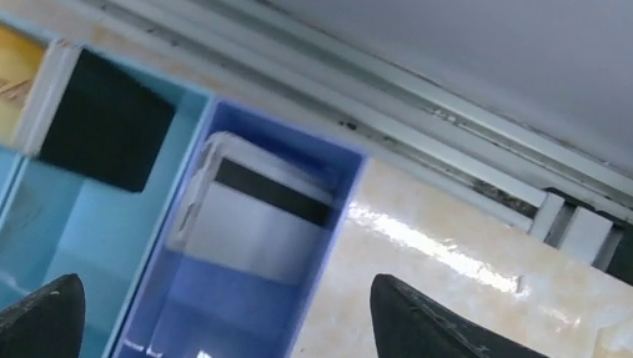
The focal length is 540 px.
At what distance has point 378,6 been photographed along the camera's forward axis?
30.1 cm

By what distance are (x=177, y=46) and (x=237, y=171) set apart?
13.4 cm

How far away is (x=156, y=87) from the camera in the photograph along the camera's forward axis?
0.28 m

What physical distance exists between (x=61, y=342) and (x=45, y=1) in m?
0.28

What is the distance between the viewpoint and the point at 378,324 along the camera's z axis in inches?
5.67

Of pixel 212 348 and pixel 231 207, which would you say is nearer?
pixel 231 207

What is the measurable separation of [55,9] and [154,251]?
185mm

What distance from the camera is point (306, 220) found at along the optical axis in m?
0.28

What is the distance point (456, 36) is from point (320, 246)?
0.426 ft

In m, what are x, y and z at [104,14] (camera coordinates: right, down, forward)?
(-0.138, -0.108, 0.341)

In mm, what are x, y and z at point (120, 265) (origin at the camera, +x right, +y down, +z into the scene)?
(-116, 51, 306)

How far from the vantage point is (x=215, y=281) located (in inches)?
12.03

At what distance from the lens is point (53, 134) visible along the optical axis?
23.2 centimetres

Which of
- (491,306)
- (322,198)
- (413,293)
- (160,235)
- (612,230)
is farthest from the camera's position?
(612,230)

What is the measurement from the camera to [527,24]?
10.02 inches

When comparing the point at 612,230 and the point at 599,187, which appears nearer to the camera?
the point at 612,230

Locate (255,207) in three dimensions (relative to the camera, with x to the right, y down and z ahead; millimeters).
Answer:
(-30, 14, 263)

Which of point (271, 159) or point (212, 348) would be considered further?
point (212, 348)

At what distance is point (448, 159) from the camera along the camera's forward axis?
341 mm

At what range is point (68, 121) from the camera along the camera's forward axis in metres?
0.24

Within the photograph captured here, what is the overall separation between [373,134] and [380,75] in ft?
0.17

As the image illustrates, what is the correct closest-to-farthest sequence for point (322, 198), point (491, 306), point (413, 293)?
point (413, 293) → point (322, 198) → point (491, 306)

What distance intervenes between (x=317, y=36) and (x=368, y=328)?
0.640ft
